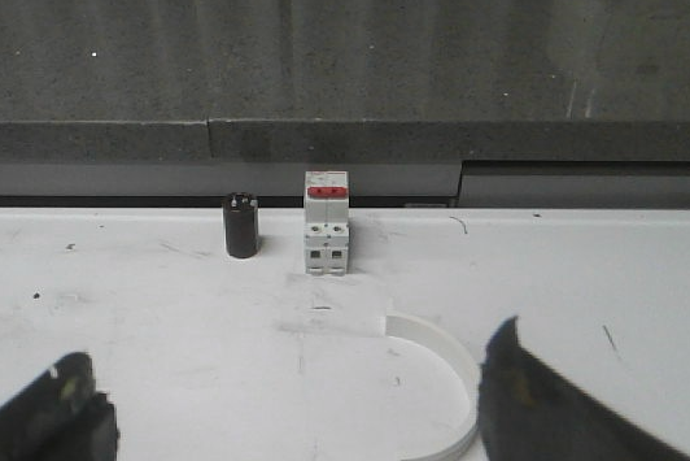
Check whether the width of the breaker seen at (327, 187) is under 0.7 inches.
nope
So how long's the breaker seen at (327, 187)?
about 3.2 inches
